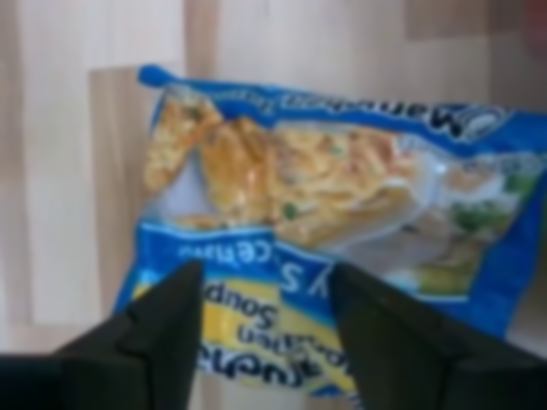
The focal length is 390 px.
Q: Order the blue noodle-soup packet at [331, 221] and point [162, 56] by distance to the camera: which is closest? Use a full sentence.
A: Measured from the camera, the closer of the blue noodle-soup packet at [331, 221] and point [162, 56] is the blue noodle-soup packet at [331, 221].
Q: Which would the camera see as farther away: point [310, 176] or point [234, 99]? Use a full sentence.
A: Of point [310, 176] and point [234, 99], the one farther from the camera is point [234, 99].
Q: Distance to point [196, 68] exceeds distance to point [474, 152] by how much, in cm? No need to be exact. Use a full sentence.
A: Relative to point [474, 152], point [196, 68] is further back by 5 cm.
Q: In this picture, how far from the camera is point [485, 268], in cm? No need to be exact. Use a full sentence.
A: Seen from the camera, point [485, 268] lies at a depth of 12 cm.
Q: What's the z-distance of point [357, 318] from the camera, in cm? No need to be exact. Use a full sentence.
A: Along the camera's viewing axis, point [357, 318] is 9 cm out.
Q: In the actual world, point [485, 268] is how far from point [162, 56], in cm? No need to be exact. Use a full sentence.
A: Going straight from point [485, 268] to point [162, 56] covers 14 cm.
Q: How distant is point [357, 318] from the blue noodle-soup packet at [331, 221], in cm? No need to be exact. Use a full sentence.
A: The actual distance between the blue noodle-soup packet at [331, 221] and point [357, 318] is close to 3 cm.
